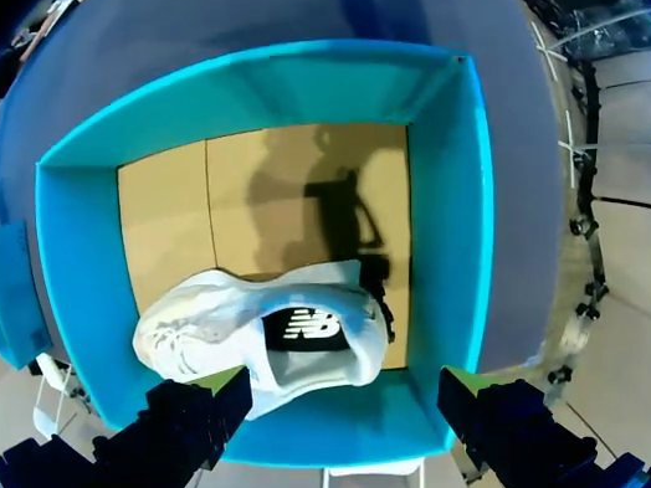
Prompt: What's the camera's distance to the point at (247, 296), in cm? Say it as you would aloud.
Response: Twenty centimetres.

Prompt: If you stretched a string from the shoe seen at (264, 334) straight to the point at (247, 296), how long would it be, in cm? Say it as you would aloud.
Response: Four centimetres.

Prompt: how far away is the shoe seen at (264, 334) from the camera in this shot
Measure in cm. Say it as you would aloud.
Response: Eighteen centimetres.

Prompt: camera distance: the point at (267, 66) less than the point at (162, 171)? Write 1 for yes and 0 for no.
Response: 1

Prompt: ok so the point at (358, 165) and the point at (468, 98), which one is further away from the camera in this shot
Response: The point at (358, 165).

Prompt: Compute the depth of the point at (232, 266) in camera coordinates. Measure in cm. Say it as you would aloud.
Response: Twenty-seven centimetres.

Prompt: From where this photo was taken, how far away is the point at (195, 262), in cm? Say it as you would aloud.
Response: Twenty-seven centimetres.

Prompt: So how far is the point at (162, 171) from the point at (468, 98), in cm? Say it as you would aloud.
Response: Thirty centimetres.

